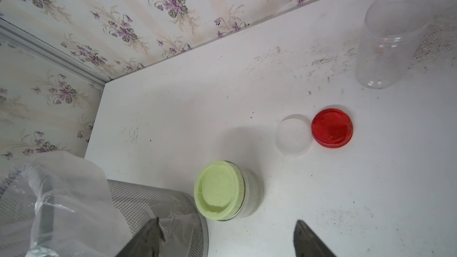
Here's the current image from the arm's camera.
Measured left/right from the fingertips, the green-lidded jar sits two millimetres to the right.
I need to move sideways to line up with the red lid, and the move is one hundred eighty millimetres to the right.
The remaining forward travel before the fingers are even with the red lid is two hundred seventeen millimetres.
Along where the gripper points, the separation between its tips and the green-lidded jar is one hundred thirty-eight millimetres.
